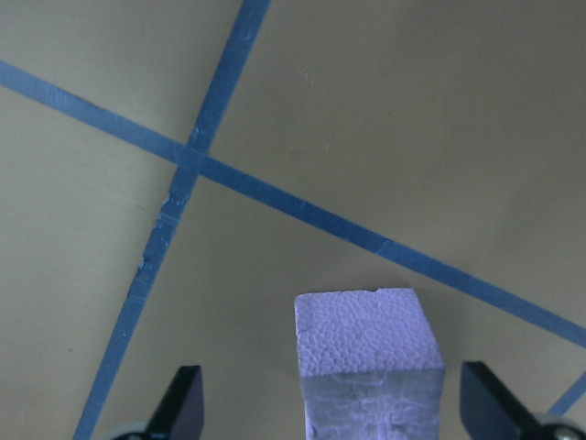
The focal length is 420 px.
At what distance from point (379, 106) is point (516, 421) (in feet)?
0.41

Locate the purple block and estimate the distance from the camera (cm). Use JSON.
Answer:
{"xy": [369, 353], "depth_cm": 16.8}

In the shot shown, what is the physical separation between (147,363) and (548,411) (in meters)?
0.23

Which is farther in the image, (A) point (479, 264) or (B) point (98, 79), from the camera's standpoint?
(A) point (479, 264)

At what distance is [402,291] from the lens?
207mm

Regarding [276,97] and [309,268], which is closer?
[276,97]

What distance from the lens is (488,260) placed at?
0.680 feet

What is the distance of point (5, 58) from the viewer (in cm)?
17.6

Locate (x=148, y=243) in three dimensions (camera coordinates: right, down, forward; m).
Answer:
(-0.073, 0.013, 0.207)

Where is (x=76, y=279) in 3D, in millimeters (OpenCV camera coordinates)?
(-113, 31, 215)

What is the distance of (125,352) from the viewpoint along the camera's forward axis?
23.2cm

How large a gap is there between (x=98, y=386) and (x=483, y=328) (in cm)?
21.6

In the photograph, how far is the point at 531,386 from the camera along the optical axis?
236mm

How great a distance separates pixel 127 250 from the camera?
0.684ft

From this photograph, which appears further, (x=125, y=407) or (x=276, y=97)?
(x=125, y=407)

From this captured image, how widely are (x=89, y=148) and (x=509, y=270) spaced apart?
20.7 centimetres

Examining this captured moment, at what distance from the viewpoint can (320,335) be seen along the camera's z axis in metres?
0.18

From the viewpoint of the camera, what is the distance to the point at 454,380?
0.23 m
